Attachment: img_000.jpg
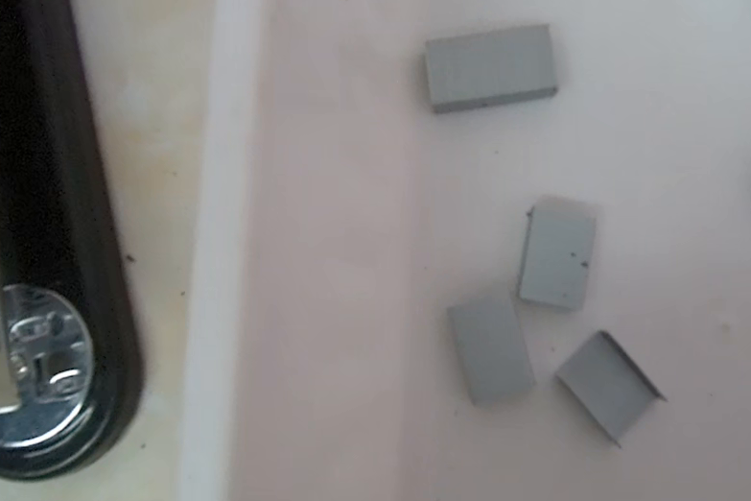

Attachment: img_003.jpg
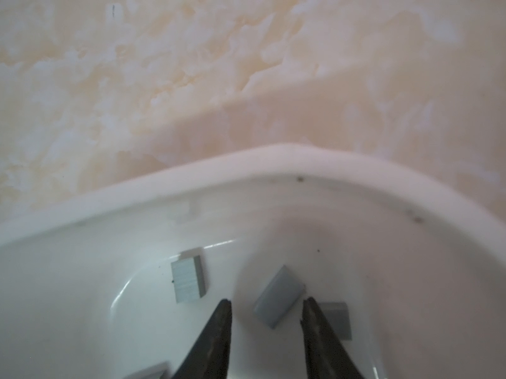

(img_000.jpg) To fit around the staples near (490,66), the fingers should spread 14 mm.
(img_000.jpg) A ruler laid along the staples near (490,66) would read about 26 mm.
